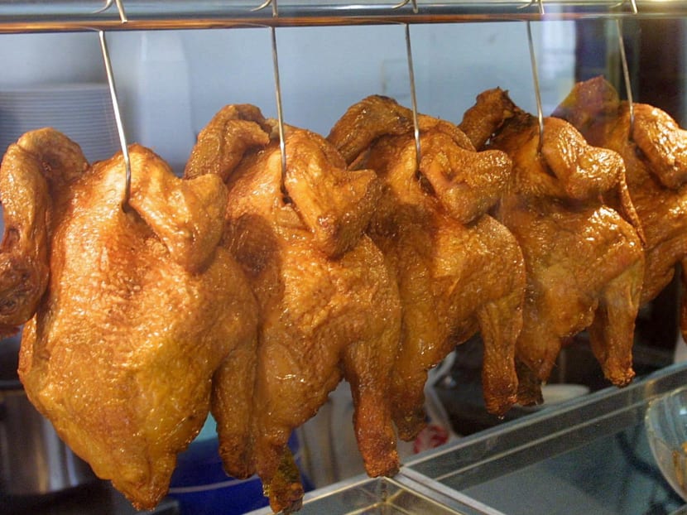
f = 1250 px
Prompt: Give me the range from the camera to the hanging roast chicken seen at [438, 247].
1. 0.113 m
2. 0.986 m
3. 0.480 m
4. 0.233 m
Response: 2.

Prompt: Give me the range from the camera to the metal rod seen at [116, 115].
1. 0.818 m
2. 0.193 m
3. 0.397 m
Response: 1.

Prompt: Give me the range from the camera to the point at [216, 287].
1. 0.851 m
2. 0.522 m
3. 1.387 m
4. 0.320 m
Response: 1.

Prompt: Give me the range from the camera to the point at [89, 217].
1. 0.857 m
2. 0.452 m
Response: 1.

